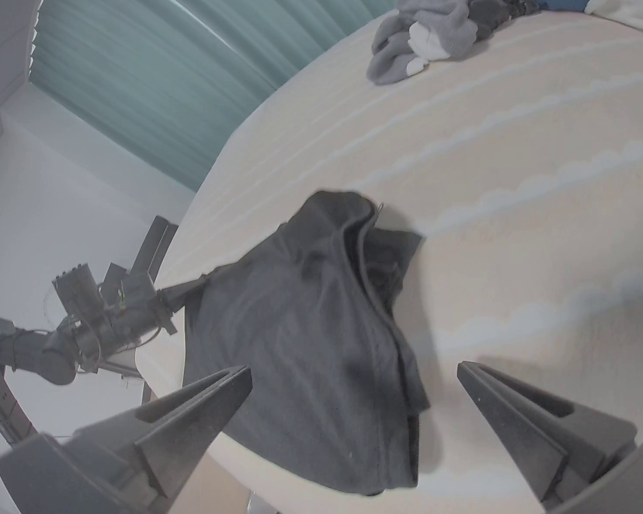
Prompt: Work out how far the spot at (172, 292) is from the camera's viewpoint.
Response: 0.280 metres

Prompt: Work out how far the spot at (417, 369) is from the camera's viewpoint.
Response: 0.108 metres

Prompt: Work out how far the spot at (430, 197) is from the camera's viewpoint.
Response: 0.149 metres

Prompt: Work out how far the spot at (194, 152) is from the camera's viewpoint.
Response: 1.937 metres

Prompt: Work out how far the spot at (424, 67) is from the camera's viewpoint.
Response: 0.228 metres

